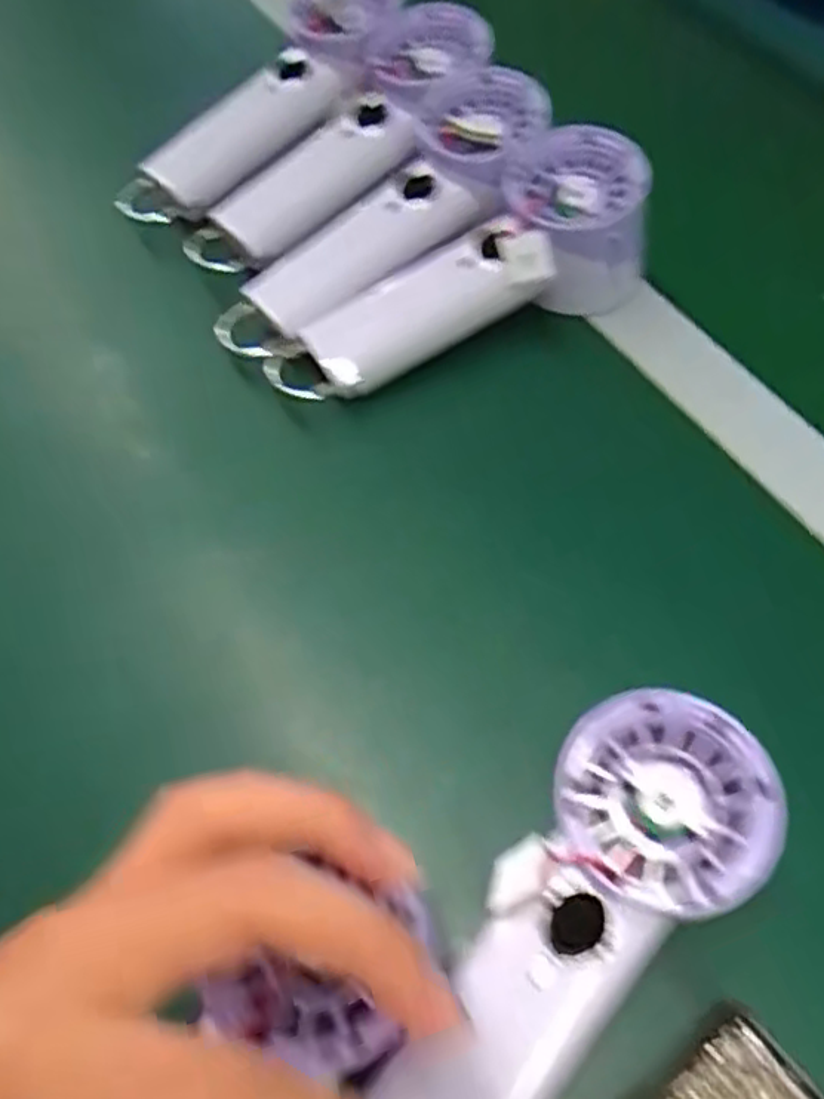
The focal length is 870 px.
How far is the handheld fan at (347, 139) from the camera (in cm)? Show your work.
Opposite edges: (474, 9), (226, 274)
Physical size ≈ 18.8 cm
Size in the image = √((474 − 226)² + (274 − 9)²) = 363 px
Depth = focal length × physical size / size in the image = 870 × 18.8 / 363 = 45.1 cm
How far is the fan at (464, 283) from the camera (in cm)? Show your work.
Opposite edges: (305, 401), (626, 137)
Physical size ≈ 19.7 cm
Size in the image = √((626 − 305)² + (401 − 137)²) = 416 px
Depth = focal length × physical size / size in the image = 870 × 19.7 / 416 = 41.2 cm
